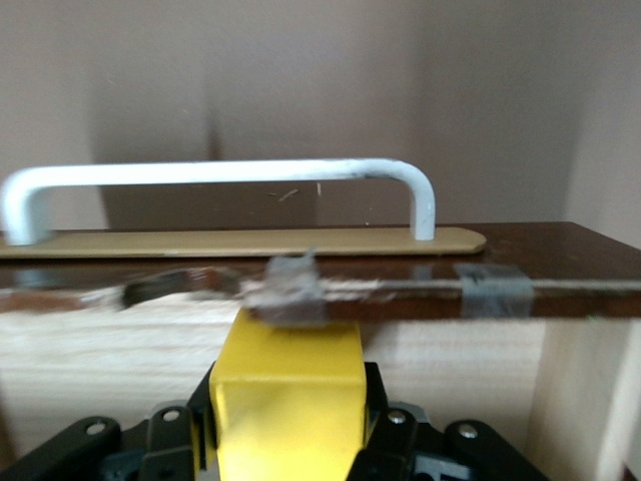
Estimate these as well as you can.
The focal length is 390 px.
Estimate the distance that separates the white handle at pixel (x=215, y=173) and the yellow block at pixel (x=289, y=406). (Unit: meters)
~0.082 m
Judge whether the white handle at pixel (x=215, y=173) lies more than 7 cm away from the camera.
Yes
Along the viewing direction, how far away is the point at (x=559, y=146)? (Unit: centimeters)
~27.7 cm
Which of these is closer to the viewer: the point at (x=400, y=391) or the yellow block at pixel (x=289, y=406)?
The yellow block at pixel (x=289, y=406)
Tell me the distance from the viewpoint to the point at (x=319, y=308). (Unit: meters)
~0.114 m
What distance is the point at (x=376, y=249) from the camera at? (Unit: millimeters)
~136 mm
